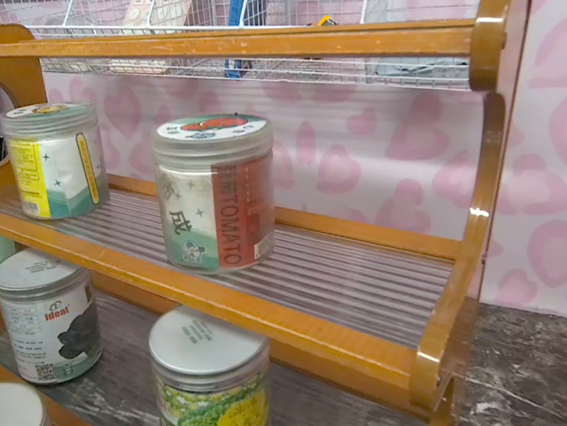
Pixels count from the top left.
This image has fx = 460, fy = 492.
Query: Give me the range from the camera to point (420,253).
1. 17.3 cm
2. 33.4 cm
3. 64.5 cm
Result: 2
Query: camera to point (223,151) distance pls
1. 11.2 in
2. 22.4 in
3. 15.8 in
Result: 1
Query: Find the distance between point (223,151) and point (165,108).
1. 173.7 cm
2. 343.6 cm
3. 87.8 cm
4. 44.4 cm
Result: 4
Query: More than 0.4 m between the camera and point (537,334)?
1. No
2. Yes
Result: 2
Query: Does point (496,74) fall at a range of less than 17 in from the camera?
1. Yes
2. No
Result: 1
